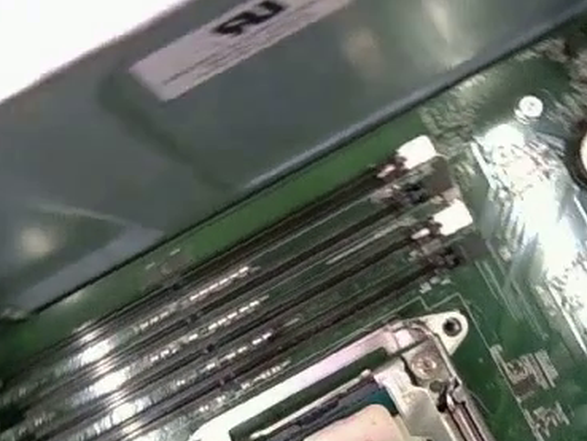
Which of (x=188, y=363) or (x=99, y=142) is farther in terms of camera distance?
(x=188, y=363)

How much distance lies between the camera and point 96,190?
0.376ft

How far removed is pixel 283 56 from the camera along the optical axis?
0.10 meters

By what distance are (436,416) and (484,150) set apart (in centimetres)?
8.0

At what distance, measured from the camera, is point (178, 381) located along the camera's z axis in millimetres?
186

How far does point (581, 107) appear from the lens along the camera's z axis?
19.0 centimetres

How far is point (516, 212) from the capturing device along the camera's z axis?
0.19m

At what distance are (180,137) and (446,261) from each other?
0.10 metres

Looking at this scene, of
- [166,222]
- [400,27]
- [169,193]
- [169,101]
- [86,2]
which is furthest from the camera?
[166,222]

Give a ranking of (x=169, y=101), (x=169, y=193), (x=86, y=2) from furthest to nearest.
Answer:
1. (x=169, y=193)
2. (x=169, y=101)
3. (x=86, y=2)

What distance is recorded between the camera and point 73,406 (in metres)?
0.19

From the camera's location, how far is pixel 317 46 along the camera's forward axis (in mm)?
101

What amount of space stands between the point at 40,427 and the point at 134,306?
0.148ft

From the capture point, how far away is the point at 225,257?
18.7 cm

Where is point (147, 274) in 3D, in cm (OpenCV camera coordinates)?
(-4.3, 1.6, 18.9)

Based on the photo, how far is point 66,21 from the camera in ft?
0.22

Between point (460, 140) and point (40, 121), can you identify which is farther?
point (460, 140)

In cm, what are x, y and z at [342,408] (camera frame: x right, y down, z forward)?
(1.4, 5.5, 18.0)

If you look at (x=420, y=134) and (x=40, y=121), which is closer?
(x=40, y=121)

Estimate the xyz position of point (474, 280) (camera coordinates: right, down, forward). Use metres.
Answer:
(0.054, 0.018, 0.187)

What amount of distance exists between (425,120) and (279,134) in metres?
0.06

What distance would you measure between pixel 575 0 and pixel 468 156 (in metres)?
0.05

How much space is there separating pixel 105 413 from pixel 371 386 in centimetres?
7.9
